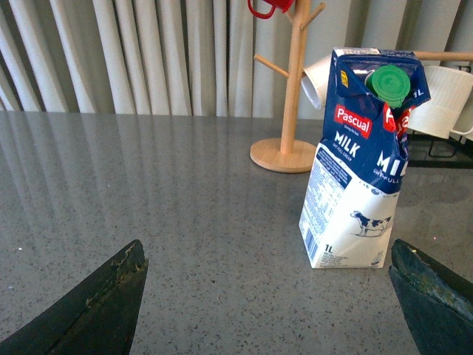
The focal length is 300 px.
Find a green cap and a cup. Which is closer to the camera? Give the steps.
Green cap: pixel (389, 83), depth ≈ 21.9 cm
Cup: pixel (434, 118), depth ≈ 44.6 cm
Compare the depths: 21.9 < 44.6
Answer: green cap
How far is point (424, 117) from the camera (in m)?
0.452
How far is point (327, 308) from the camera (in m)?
0.259
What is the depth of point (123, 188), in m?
0.424
